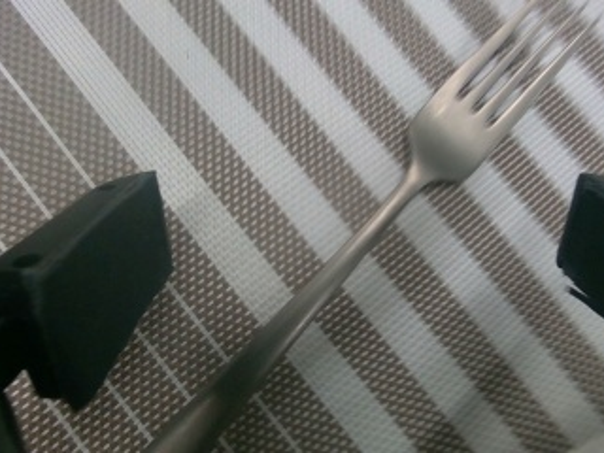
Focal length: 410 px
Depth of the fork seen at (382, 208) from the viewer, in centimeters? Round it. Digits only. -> 11
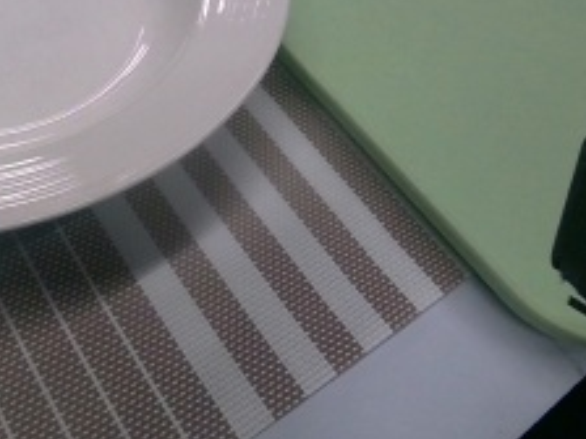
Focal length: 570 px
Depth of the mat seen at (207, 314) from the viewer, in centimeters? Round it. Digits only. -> 17
